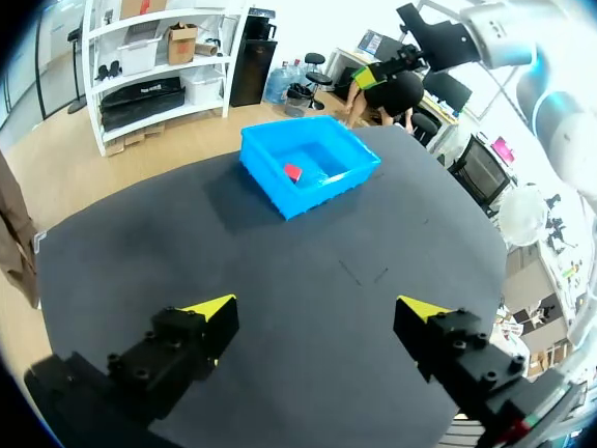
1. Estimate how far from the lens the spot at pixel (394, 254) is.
Somewhere near 36.8cm.
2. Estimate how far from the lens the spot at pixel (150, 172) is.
Somewhere near 115.3cm.
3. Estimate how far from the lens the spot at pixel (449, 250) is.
Somewhere near 42.3cm.
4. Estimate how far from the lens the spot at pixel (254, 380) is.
Somewhere near 20.4cm.
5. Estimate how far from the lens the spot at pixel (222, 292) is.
Somewhere near 25.6cm.
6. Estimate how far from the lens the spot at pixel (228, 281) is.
Somewhere near 26.8cm.
